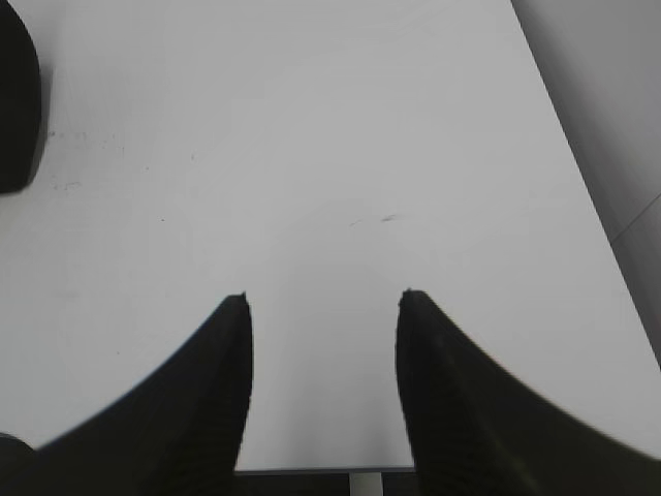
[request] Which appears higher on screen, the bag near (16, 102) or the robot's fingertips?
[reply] The bag near (16, 102).
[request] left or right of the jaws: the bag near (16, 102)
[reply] Left.
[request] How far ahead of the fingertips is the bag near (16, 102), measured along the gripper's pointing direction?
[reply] 27.8 centimetres.
